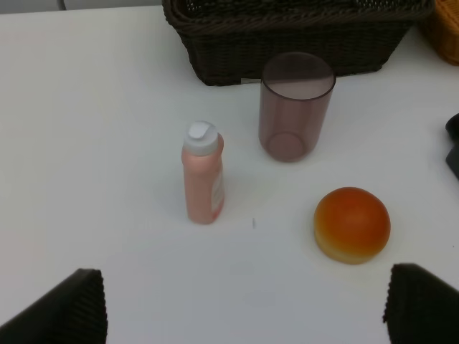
Is the purple cup's pixel column index in the image lower than the pink bottle at (203, 175)'s? Format: JSON
Answer: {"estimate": "no"}
After trading the spots of the pink bottle at (203, 175) and the purple cup, which way would the pink bottle at (203, 175) have moved in the picture, right or left? Format: JSON
Answer: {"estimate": "right"}
After a top-bottom mirror of this image, would the red-orange fruit at (352, 224) sit in the right or left half? Format: JSON
Answer: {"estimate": "right"}
